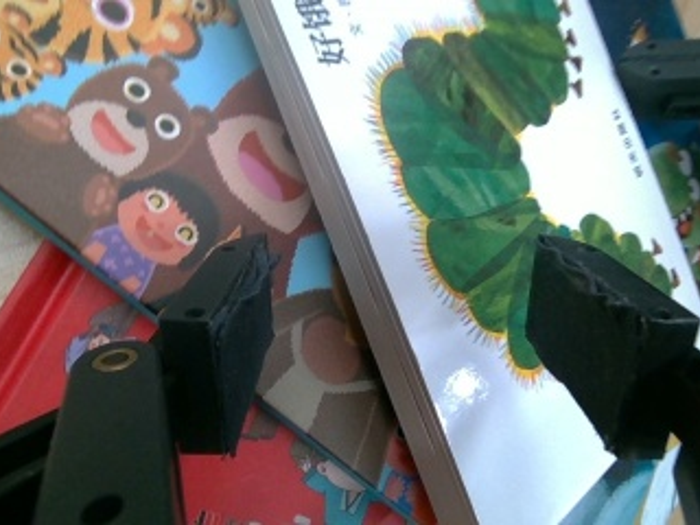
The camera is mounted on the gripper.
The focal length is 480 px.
Q: Camera distance of the caterpillar book located at (502, 187)?
(A) 4 centimeters
(B) 6 centimeters
(C) 9 centimeters
(D) 13 centimeters
A: D
Q: Camera distance of the bear-and-tiger book located at (143, 121)?
(A) 43 centimeters
(B) 11 centimeters
(C) 21 centimeters
(D) 5 centimeters
A: B
Q: Camera distance of pixel (84, 320)?
(A) 10 centimeters
(B) 6 centimeters
A: A
Q: Camera distance of pixel (243, 226)?
(A) 11 centimeters
(B) 6 centimeters
(C) 8 centimeters
(D) 4 centimeters
A: A
Q: Camera distance of pixel (79, 27)?
(A) 6 centimeters
(B) 17 centimeters
(C) 27 centimeters
(D) 10 centimeters
A: D
Q: Camera distance of pixel (429, 464)?
(A) 12 centimeters
(B) 7 centimeters
A: A
Q: What depth does the camera see pixel (57, 165) at?
(A) 4 centimeters
(B) 10 centimeters
(C) 2 centimeters
A: B
Q: Need depth of pixel (381, 335) from the camera.
(A) 19 centimeters
(B) 32 centimeters
(C) 12 centimeters
(D) 7 centimeters
A: C
